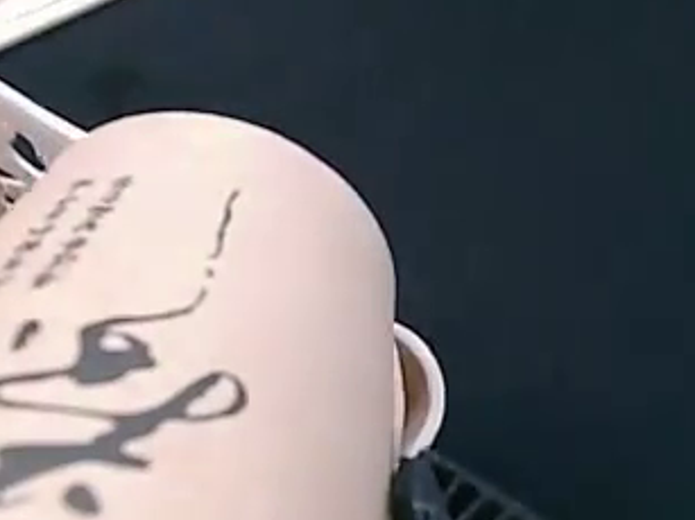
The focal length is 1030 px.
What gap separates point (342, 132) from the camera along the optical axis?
0.403 m

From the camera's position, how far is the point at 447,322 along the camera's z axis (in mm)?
382

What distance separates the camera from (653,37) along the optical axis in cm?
44.6

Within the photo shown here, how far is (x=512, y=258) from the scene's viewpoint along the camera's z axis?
1.301ft

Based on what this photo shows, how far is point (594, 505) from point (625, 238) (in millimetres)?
110

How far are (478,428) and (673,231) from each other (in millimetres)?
122

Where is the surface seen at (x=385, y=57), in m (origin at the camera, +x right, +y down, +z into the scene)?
(0.016, -0.082, 0.418)

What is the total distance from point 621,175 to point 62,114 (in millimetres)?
218

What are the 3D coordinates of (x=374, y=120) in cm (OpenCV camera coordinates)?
(1.1, -5.5, 40.7)

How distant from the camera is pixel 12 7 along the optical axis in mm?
397

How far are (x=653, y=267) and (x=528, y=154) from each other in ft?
0.224

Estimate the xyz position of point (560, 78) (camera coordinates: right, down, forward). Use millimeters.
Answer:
(90, -77, 430)

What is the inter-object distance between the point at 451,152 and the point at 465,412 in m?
0.106

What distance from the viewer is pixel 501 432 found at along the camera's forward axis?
14.60 inches

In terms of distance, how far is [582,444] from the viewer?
1.228 feet

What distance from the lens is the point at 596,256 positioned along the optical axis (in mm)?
404

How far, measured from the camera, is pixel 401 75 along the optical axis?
41.7 centimetres

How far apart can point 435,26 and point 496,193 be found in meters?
0.077
